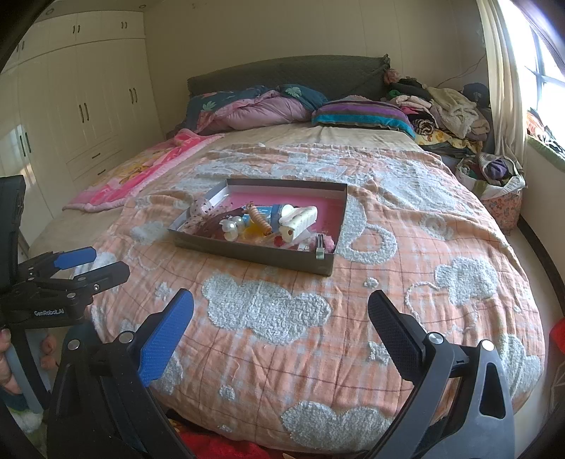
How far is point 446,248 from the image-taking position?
0.985ft

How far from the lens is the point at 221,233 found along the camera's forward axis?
0.383m

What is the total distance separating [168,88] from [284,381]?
10.338 ft

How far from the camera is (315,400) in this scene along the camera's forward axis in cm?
17.6

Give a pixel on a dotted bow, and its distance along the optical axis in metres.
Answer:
[199,208], 0.420 metres

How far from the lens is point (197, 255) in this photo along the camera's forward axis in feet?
1.175

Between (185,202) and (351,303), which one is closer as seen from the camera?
(351,303)

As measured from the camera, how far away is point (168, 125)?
2.441 m

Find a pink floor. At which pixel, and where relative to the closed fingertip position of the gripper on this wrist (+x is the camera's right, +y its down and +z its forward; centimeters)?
(326,210), offset (9.1, -7.9, 29.7)

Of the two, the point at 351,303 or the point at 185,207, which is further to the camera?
the point at 185,207

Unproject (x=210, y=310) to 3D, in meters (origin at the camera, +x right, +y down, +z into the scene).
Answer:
(-0.097, 0.107, 0.274)

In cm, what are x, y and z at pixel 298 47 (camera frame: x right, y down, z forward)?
(18.5, -191.0, 162.8)

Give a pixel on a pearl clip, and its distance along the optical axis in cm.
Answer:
(231,226), 36.2 cm

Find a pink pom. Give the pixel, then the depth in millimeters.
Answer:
(329, 242), 286 millimeters

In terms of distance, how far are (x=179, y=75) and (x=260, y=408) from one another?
3070mm

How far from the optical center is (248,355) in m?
0.221

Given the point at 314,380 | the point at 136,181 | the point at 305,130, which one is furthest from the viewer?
the point at 305,130

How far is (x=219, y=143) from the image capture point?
1.129 meters

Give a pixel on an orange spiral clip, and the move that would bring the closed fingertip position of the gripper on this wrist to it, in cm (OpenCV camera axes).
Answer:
(259, 217), offset (-3.7, -6.1, 23.9)

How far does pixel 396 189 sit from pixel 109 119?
2.793 m

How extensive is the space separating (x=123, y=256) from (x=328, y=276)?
0.408 m

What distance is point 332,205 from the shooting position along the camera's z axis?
440 millimetres
